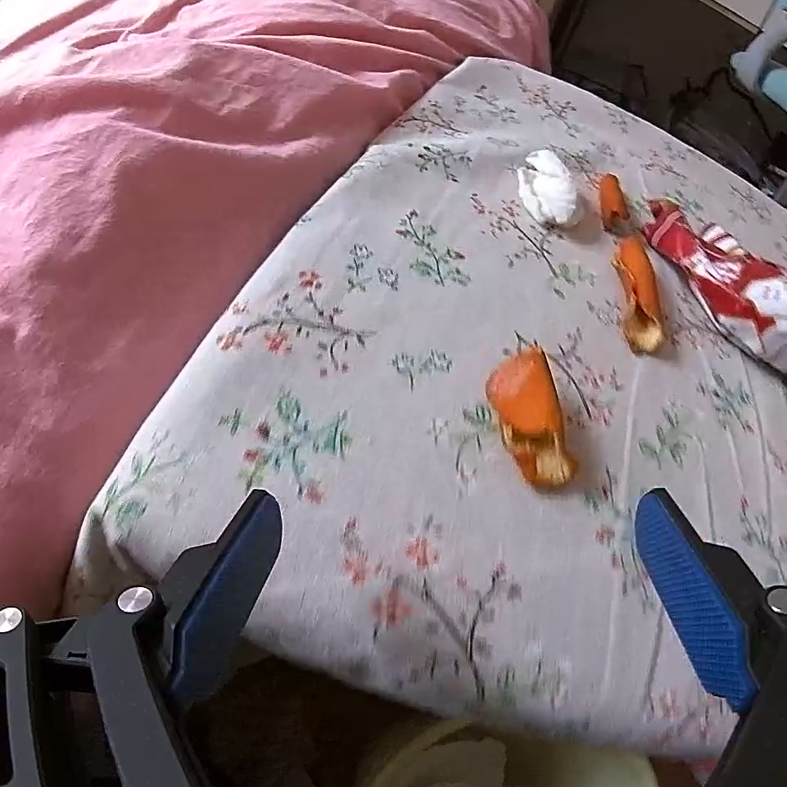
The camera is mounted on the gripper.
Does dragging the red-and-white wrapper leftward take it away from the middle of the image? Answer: No.
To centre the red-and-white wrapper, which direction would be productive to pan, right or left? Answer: Right.
